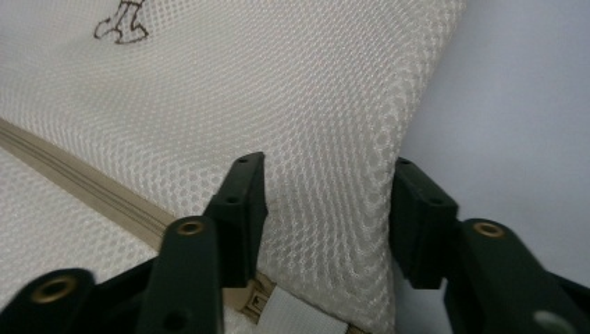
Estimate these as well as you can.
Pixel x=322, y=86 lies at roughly 128 mm from the camera.
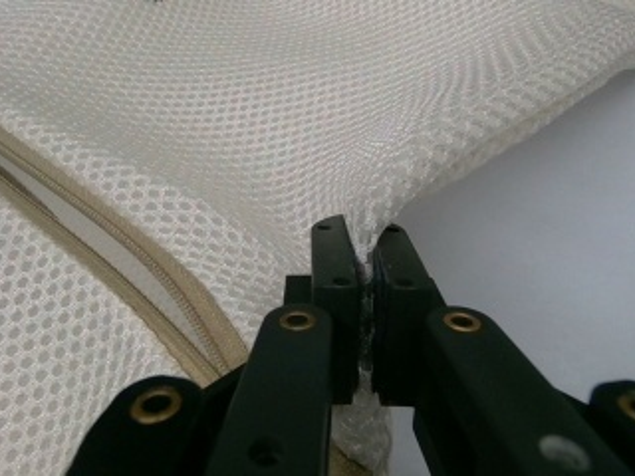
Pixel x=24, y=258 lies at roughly 129 mm from the camera.
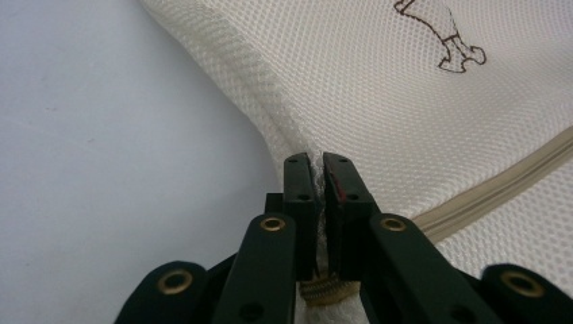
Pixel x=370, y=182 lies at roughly 168 mm from the camera.
